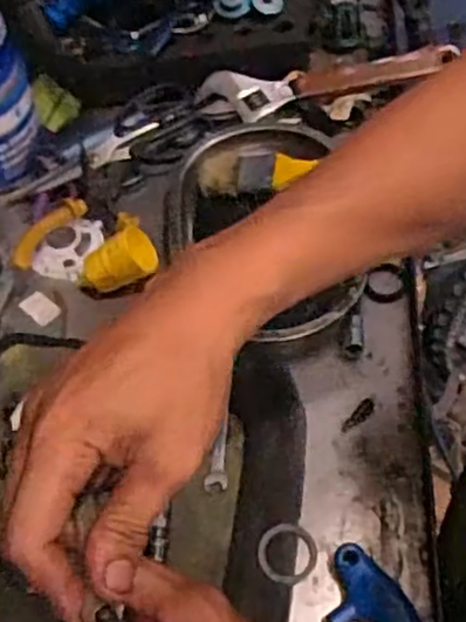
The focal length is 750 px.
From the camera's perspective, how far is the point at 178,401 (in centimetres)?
31.4

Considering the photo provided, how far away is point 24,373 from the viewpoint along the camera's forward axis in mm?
561

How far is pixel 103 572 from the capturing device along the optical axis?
30.6 centimetres

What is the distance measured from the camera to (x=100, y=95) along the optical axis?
2.399ft

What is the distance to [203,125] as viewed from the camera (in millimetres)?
703

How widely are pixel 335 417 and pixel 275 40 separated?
379 millimetres

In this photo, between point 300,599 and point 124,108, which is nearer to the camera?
point 300,599

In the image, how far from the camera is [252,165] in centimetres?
66.7

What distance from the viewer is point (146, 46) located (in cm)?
72.6

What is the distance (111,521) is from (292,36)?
1.808 ft

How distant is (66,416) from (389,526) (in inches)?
10.99

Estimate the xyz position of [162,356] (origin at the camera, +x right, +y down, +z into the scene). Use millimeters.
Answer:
(-29, 20, 317)

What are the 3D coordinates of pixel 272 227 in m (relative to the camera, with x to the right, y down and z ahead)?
(0.019, -0.038, 0.349)

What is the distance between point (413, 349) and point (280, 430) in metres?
0.12

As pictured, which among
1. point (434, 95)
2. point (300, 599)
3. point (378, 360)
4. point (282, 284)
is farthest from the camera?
point (378, 360)

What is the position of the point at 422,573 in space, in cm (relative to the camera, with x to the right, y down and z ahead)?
(12.3, 17.1, 47.0)

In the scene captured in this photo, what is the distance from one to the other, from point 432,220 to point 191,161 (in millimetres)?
360

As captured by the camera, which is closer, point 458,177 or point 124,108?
point 458,177

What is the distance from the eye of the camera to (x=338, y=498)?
1.669 ft

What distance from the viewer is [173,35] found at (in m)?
0.72

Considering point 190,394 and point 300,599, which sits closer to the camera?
point 190,394

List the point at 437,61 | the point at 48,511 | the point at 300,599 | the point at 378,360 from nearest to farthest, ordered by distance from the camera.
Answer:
the point at 48,511 < the point at 300,599 < the point at 378,360 < the point at 437,61

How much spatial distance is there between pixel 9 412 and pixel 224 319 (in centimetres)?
26.7
